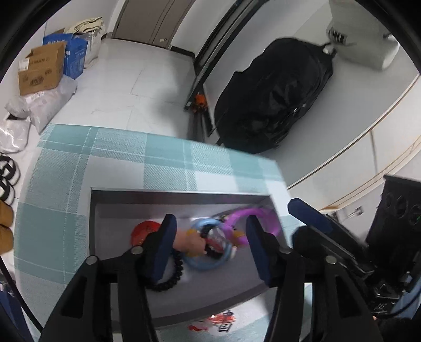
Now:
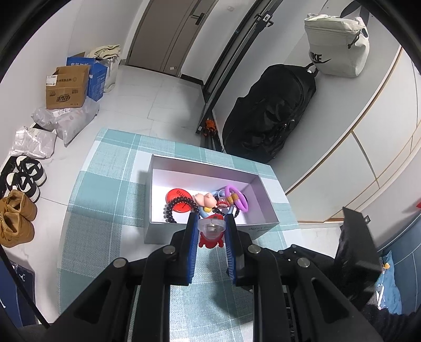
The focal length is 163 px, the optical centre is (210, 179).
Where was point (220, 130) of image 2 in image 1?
[211, 106]
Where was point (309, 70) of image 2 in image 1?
[325, 50]
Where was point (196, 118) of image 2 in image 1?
[185, 93]
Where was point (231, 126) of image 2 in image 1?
[226, 105]
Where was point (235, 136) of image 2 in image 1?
[231, 118]
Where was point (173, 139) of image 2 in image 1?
[158, 117]
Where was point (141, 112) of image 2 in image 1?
[124, 88]
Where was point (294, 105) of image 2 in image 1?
[309, 88]
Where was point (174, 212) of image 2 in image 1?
hidden
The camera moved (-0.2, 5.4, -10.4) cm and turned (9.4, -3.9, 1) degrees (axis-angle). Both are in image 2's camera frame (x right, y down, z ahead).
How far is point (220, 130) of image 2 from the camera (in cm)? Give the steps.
Match in image 1: (211, 106)
Lens distortion: too large to triangulate
Depth ≈ 117.7 cm
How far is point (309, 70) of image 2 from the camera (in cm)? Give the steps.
Match in image 1: (325, 50)
Lens distortion: too large to triangulate
Depth ≈ 41.5 cm
